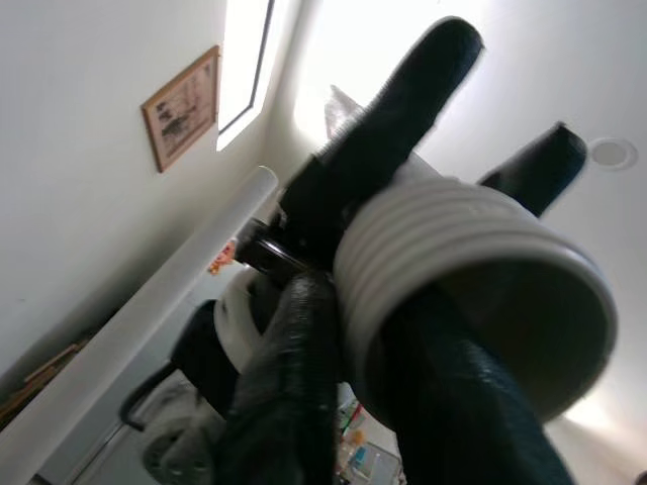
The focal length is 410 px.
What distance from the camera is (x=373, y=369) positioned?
0.074 m

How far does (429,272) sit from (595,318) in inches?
1.30

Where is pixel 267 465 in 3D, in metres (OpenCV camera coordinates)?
(-0.009, 0.034, 0.064)

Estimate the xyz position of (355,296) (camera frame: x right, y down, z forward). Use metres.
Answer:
(0.005, 0.010, 0.076)

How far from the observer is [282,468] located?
2.50 inches

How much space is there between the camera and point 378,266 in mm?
75

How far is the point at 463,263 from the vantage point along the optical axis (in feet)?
0.226

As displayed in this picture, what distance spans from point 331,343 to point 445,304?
0.020 metres

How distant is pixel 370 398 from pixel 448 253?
31 mm

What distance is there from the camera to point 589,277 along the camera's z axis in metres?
0.069

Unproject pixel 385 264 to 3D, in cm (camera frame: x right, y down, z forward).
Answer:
(1.0, 0.4, 7.4)

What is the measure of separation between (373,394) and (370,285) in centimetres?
2.0

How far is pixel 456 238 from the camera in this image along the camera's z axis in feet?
0.234

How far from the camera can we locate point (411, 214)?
80 millimetres

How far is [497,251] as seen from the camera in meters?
0.068

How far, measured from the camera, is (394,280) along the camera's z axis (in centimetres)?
7.1
